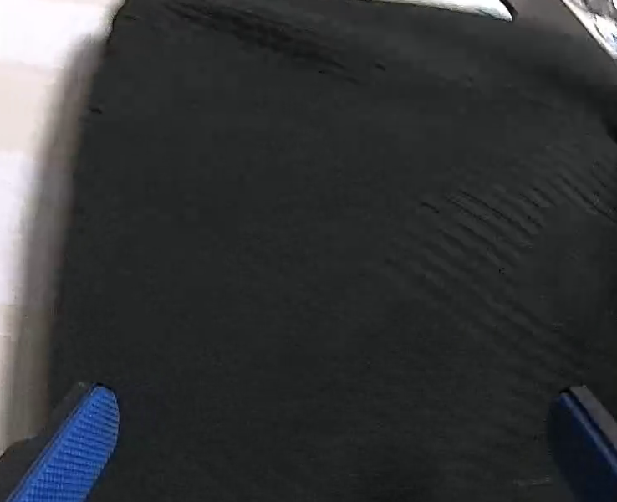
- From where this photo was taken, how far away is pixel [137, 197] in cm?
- 21.5 cm
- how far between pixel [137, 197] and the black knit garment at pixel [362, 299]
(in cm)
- 10.6 cm
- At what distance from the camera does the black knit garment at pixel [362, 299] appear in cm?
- 22.0 cm
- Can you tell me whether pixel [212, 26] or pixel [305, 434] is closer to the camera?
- Pixel [305, 434]
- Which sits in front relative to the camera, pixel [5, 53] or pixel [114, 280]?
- Pixel [114, 280]
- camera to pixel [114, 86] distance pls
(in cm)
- 24.5 cm
